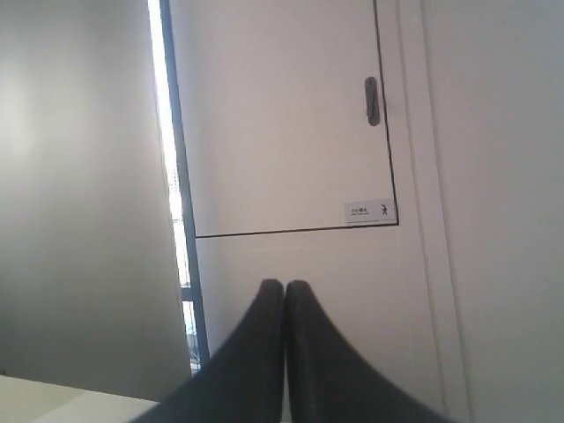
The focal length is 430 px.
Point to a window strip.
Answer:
(168, 176)

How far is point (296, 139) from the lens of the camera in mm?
1078

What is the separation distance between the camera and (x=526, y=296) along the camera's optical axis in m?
0.860

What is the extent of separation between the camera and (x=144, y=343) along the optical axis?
54.11 inches

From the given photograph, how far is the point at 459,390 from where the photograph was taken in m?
0.930

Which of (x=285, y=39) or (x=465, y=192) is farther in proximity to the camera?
(x=285, y=39)

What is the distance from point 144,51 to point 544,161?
1058mm

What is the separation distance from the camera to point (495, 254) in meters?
0.879

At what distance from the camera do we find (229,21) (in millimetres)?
1145

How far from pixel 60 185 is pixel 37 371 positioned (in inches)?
28.40

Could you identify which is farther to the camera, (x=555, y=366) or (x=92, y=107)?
(x=92, y=107)

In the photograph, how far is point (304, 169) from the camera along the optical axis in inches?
42.26

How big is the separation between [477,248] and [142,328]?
3.323ft

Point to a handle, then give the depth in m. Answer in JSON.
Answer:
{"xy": [370, 100], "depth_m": 0.967}

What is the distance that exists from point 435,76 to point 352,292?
0.517m

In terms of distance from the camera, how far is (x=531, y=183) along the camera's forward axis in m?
0.841

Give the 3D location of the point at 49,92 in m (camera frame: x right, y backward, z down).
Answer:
(-0.769, -1.457, -0.338)

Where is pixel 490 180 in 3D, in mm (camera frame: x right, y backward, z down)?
(417, -874, -29)

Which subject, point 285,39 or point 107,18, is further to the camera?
point 107,18
